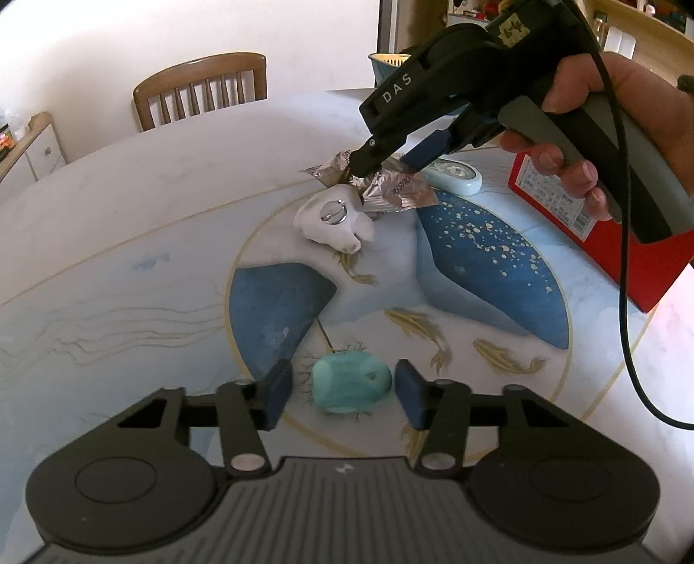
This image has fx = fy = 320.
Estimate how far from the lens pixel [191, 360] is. 17.4 cm
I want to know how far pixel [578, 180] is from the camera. 12.4 cm
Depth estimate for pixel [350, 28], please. 99.0 cm
